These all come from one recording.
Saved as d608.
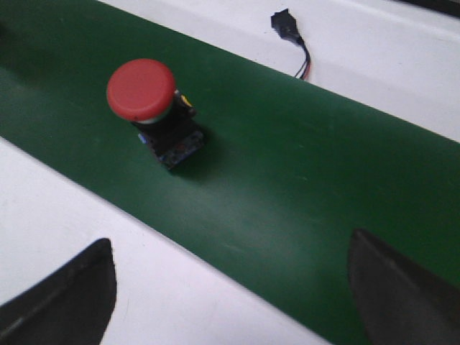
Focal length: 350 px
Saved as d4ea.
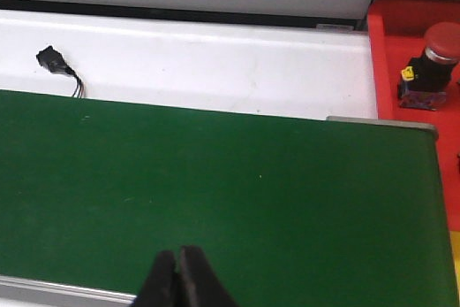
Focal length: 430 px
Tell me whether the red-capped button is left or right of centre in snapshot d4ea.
Right.

